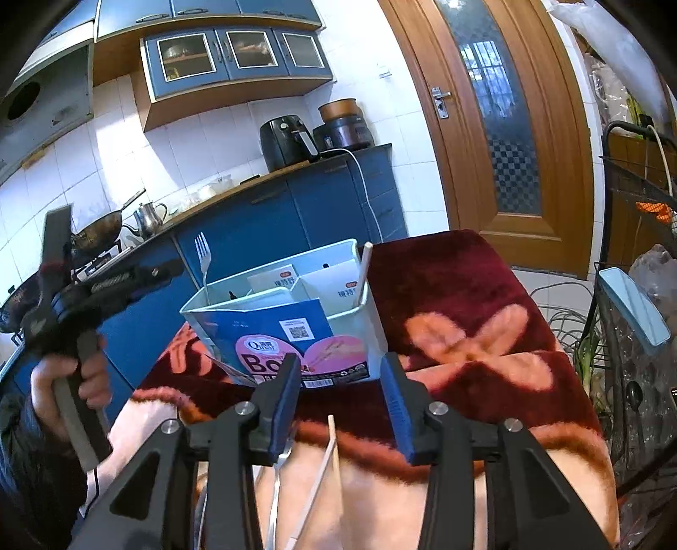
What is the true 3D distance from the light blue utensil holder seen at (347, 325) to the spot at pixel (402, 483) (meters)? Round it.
About 0.12 meters.

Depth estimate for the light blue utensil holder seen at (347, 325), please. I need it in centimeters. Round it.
About 20 centimeters.

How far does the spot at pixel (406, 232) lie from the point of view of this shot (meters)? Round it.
About 1.58 meters.

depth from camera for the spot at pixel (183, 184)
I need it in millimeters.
About 1015 millimeters.

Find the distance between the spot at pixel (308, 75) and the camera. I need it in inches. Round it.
About 42 inches.

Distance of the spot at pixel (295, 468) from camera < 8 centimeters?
No.

